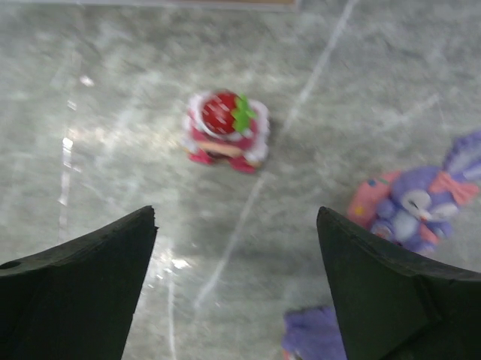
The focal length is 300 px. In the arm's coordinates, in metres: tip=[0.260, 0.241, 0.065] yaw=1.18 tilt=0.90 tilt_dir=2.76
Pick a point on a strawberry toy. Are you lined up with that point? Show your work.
Strawberry toy: at (224, 133)
Where the gripper would land, going straight down: (240, 206)
Gap right in the image ≈ -0.006 m
Gap up in the image ≈ 0.040 m
Image right, in the arm's axes = (cos(yaw), sin(yaw)) = (cos(1.18), sin(1.18)) = (0.381, 0.925)
Image up, in the arm's axes = (-sin(yaw), cos(yaw)) = (-0.925, 0.381)
Move = gap right * image right + gap up * image up = -0.006 * (0.381, 0.925) + 0.040 * (-0.925, 0.381) = (-0.039, 0.010) m
Goal = tip + move = (0.260, 0.241) + (-0.039, 0.010) = (0.221, 0.251) m
Distance to move = sqrt((-0.039)^2 + 0.010^2) = 0.040 m
Lined up (within 0.02 m)? 0.040 >= 0.02, so no
